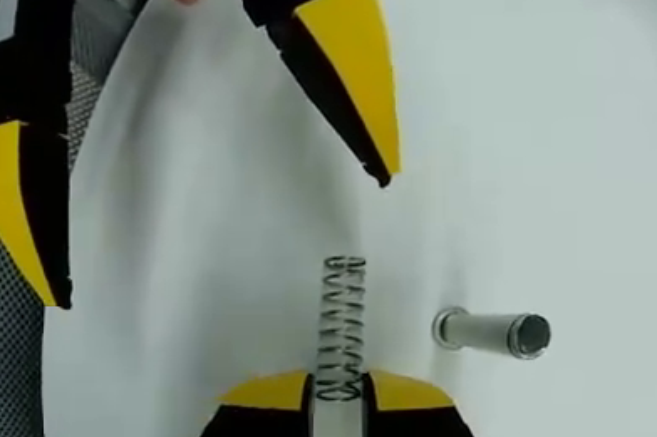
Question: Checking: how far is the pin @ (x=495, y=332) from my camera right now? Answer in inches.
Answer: Somewhere near 3.1 in.

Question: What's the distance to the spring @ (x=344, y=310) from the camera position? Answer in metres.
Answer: The camera is 0.122 m from the spring @ (x=344, y=310).

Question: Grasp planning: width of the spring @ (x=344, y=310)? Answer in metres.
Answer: Maybe 0.015 m.

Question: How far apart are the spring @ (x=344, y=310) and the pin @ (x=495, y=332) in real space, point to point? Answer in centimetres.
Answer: roughly 5.6 cm

